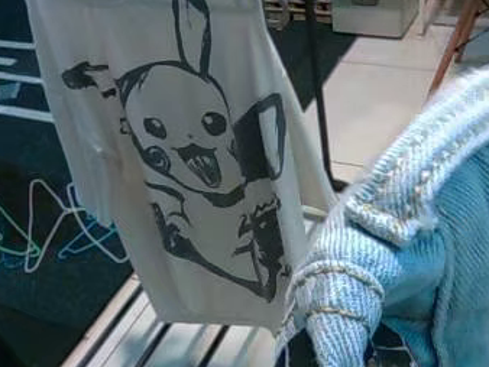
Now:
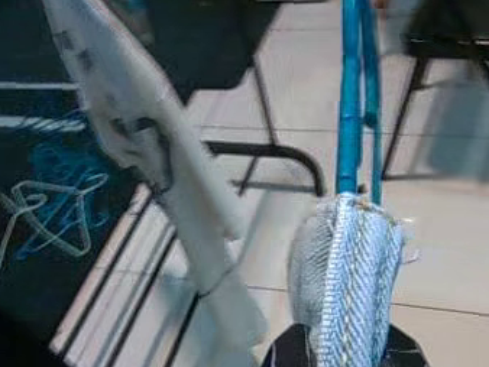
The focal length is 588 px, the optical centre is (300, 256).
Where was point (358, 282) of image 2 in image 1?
moved
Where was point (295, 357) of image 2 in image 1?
on the gripper
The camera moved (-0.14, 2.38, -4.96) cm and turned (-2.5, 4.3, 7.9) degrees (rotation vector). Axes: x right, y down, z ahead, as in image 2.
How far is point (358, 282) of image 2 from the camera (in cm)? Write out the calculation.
In image 1: it moved, so can't triangulate
Depth: about 8.5 cm
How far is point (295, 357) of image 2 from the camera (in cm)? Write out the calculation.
In image 1: it moves with the camera, so can't triangulate
Depth: about 8.4 cm
